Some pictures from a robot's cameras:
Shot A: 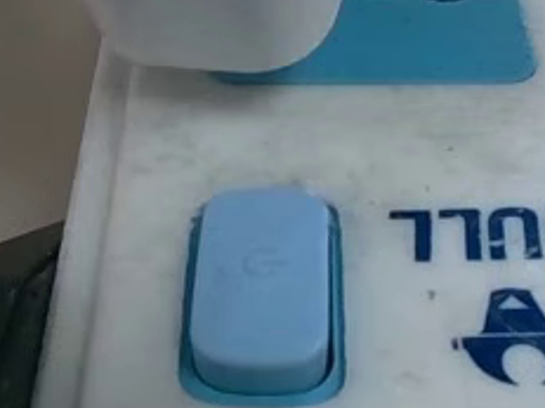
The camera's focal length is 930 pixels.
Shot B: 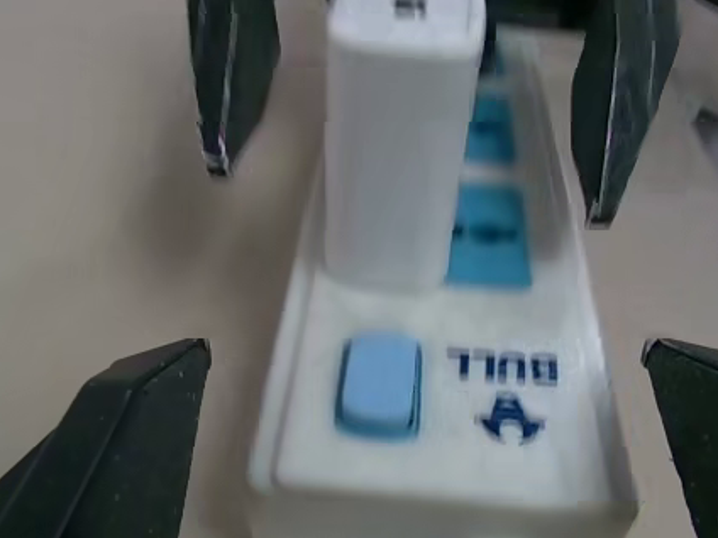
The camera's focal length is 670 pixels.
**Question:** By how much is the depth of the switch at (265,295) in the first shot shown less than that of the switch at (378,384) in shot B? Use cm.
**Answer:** 2.5

